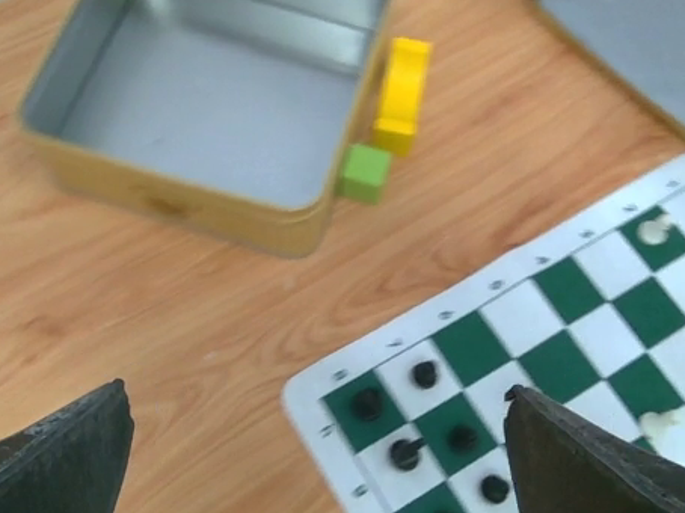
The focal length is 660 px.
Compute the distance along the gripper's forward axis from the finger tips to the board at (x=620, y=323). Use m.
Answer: I'd say 0.169m.
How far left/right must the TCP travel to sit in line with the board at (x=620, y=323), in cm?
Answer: 18.1cm to the right or so.
